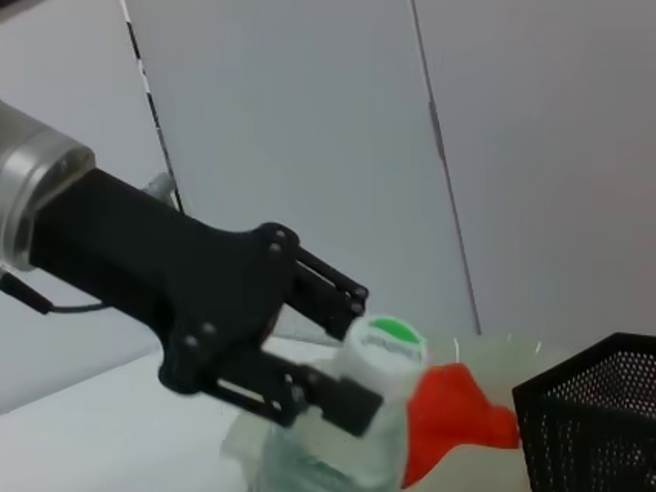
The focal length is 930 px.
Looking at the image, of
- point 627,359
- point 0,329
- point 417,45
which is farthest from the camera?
point 0,329

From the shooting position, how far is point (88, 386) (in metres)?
0.92

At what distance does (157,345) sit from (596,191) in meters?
0.56

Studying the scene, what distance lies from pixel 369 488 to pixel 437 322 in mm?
394

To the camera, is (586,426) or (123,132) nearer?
(586,426)

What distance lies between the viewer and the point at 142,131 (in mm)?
985

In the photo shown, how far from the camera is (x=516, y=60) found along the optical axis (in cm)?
61.4

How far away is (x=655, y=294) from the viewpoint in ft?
1.91

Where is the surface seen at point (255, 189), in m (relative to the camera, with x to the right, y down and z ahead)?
(-0.069, -0.053, 0.888)

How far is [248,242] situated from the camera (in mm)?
342

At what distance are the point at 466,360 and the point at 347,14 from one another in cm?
28.3

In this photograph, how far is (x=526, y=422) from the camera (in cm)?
37.9

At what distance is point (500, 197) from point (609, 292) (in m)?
0.10

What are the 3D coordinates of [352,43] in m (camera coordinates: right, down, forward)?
(0.019, -0.155, 0.728)

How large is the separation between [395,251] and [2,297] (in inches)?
16.03

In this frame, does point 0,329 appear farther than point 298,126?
Yes

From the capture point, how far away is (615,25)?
21.77 inches

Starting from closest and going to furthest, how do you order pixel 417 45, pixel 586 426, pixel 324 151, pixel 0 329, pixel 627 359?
pixel 586 426, pixel 627 359, pixel 417 45, pixel 324 151, pixel 0 329

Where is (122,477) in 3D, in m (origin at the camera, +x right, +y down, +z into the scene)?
(-0.150, 0.169, 0.671)

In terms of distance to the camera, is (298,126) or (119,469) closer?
(119,469)

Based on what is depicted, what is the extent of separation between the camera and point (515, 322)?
68.2 cm

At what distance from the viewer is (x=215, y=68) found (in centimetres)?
88.0

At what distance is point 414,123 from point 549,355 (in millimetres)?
213
